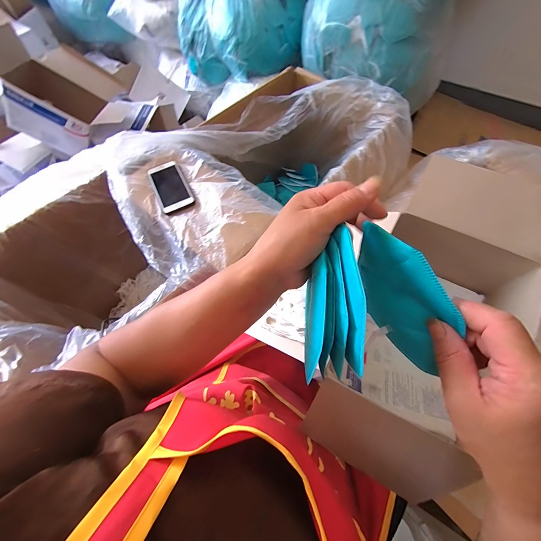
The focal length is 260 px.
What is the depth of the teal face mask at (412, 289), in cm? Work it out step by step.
Opposite edges: (371, 222), (463, 337)
Actual size across the line of sight ≈ 13.3 cm
Size in the image = √((463 - 371)² + (337 - 222)²) = 147 px
Depth = focal length · actual size / size in the image = 260 · 13.3 / 147 = 23.5 cm
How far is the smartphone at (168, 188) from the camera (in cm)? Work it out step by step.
Opposite edges: (161, 165), (180, 210)
Actual size across the line of sight ≈ 12.1 cm
Size in the image = √((180 - 161)² + (210 - 165)²) = 49 px
Depth = focal length · actual size / size in the image = 260 · 12.1 / 49 = 64.2 cm
